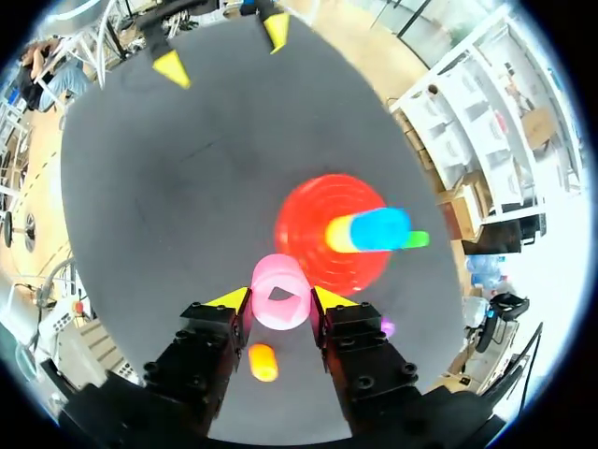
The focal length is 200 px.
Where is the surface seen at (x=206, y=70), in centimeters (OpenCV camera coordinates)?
(-15.0, -27.0, 26.3)

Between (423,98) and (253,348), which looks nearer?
(253,348)

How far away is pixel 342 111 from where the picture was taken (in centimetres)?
30.2

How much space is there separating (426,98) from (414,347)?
5.262 ft

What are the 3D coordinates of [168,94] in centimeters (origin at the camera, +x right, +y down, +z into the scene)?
(-20.8, -21.7, 24.7)

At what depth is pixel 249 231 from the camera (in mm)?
254

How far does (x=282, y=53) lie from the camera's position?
0.296 m

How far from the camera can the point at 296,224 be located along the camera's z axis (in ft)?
0.809

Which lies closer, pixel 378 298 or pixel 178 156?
pixel 178 156

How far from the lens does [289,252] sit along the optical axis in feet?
0.803

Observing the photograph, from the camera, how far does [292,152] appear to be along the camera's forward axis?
0.276m

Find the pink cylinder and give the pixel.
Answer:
(280, 292)

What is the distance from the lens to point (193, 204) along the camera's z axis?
24.4 cm

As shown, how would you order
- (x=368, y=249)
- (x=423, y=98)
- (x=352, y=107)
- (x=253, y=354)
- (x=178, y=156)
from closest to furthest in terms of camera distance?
(x=368, y=249), (x=253, y=354), (x=178, y=156), (x=352, y=107), (x=423, y=98)

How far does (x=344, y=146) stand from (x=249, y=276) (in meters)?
0.242

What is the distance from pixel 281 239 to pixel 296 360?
0.192 metres

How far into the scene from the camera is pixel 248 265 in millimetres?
250

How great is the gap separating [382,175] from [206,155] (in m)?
0.281
